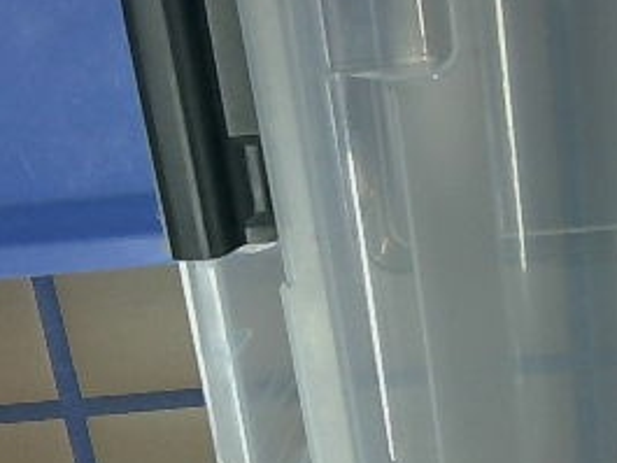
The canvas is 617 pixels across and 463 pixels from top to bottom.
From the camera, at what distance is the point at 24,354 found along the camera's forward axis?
1.668ft

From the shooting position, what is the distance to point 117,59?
0.45m

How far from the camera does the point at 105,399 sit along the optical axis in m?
0.51

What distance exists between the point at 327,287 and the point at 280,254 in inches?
1.09

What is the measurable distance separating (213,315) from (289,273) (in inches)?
1.23

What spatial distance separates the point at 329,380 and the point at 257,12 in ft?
0.32

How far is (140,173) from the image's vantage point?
46.7 centimetres

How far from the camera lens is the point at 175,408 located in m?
0.51

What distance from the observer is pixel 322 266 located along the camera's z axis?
28.2 centimetres

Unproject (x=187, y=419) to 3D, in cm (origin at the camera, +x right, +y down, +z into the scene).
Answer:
(-5.5, 8.6, 51.0)

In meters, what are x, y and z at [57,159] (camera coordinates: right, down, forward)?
(-0.105, -0.031, 0.472)

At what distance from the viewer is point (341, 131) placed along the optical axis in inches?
10.89

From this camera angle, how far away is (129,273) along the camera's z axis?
48.8 cm

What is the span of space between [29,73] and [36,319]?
11.2cm

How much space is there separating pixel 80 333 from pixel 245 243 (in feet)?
0.74

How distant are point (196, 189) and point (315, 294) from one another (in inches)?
1.62

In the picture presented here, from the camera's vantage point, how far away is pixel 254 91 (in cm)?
27.4

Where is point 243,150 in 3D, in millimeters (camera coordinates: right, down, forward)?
(-17, -21, 287)
